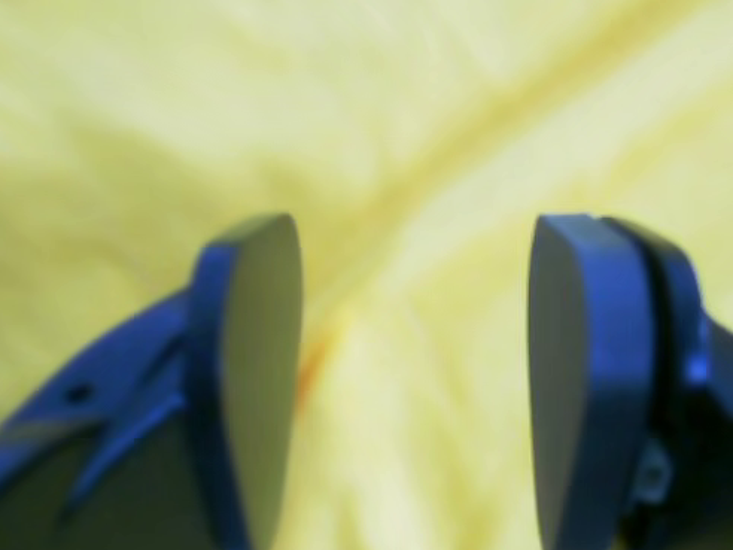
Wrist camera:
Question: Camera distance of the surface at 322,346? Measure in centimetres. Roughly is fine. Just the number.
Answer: 17

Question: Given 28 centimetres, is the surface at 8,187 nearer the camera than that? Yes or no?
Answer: yes

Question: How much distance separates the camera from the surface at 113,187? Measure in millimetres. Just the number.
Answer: 175

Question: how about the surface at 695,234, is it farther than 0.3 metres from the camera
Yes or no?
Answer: no

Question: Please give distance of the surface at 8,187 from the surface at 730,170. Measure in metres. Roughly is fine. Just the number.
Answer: 0.15

